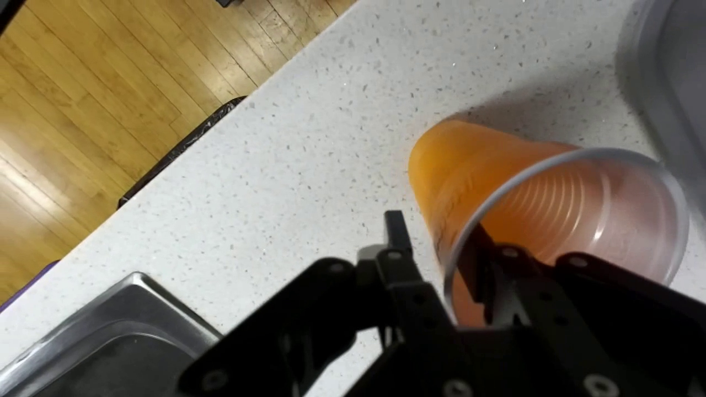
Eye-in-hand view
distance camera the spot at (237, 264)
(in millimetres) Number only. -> 314
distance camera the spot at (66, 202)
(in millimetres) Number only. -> 1414
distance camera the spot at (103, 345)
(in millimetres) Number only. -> 366
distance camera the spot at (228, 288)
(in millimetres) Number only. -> 325
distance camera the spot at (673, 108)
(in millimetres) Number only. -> 233
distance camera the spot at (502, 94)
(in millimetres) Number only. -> 241
